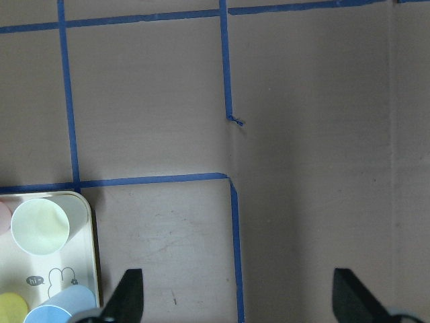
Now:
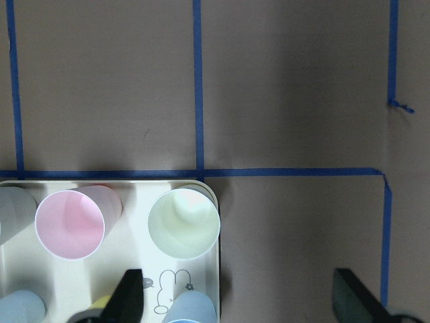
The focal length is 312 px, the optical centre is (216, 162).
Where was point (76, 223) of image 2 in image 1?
out of view
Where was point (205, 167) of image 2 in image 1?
[80, 180]
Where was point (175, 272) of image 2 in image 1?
[61, 269]
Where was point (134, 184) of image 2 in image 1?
[21, 197]
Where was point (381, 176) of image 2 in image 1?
[227, 179]
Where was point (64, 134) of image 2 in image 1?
out of view
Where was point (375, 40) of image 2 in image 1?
[212, 68]
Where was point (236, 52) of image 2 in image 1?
[98, 82]
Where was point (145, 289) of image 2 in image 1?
[37, 286]
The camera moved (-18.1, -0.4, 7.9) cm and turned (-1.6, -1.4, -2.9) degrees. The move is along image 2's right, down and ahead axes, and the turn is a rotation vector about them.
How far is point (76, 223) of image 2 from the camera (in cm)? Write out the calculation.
In image 1: out of view, so can't triangulate
Depth ≈ 38.3 cm
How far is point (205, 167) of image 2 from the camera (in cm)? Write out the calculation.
In image 1: (80, 180)
Lens distortion: small
With the camera's turn undone = (80, 180) rotated by (1.6, 1.4, 2.9) degrees = (89, 165)
Parallax in x = 89 − 205 = -116 px
Pixels from centre = 89 − 216 = -127 px
Depth = (focal length × move right − pixels from centre × move ahead) / parallax = (312 × (-18.1) − (-127) × 7.9) / (-116) = (-5647.2 − (-1003.3)) / (-116) = -4643.9 / (-116) = 40.0 cm
